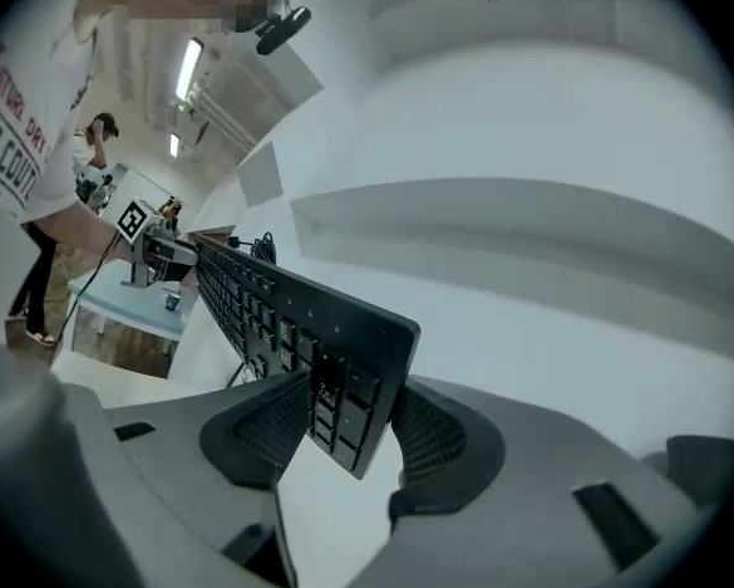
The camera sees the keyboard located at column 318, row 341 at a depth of 92mm.
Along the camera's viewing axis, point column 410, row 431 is 76mm out.
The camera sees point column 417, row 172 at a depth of 352mm.
